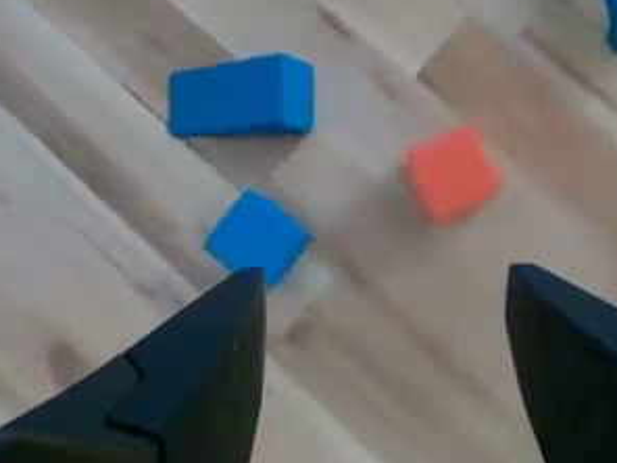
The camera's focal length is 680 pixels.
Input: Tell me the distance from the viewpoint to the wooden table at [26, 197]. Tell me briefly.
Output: Estimated at 12.3 in.
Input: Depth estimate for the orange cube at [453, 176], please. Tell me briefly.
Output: Depth: 10.2 in.
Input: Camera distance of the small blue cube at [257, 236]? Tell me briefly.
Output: About 10.6 in from the camera.
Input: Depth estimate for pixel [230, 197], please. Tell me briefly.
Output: It's roughly 11.8 in from the lens.
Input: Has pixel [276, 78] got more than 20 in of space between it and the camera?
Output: No
